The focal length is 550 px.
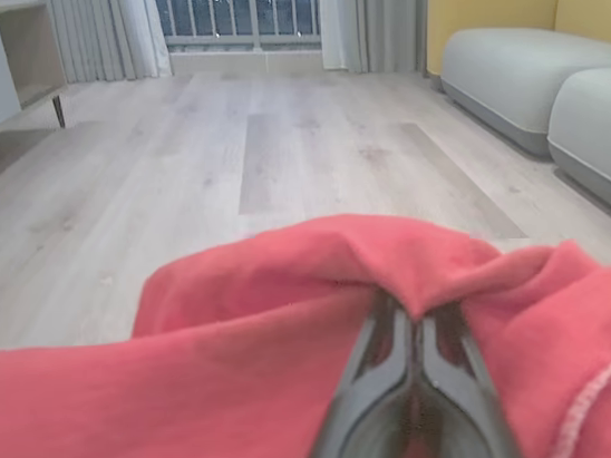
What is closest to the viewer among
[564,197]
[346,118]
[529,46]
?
[564,197]

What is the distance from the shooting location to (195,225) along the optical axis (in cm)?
151.0

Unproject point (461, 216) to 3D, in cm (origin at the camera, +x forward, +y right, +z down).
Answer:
(143.1, 41.3, -3.3)

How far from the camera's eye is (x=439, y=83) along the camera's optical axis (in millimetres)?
3106

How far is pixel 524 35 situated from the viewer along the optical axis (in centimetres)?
219.7

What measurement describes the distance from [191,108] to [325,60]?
125.2 centimetres

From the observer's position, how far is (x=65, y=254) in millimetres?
1408

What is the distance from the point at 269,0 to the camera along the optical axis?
3624 mm

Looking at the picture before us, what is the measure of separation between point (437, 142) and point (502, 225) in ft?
2.587

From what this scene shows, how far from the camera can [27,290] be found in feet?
4.179

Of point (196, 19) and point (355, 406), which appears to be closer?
point (355, 406)

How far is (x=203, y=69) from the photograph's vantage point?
142.53 inches

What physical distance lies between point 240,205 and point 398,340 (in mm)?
1544

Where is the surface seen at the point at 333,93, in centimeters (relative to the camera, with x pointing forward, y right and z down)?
(296.7, 15.2, -72.7)

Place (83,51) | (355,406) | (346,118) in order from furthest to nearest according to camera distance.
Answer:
(83,51)
(346,118)
(355,406)

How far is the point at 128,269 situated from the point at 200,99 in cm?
173.6

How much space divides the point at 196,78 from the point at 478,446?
351.3 centimetres

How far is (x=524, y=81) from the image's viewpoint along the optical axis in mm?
1790

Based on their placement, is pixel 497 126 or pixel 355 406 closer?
pixel 355 406

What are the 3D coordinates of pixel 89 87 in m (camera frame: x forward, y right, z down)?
(3.259, -1.137, -0.765)

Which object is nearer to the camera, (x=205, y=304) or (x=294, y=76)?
(x=205, y=304)

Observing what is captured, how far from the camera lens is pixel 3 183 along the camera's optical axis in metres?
1.906

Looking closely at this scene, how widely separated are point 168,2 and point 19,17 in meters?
1.517
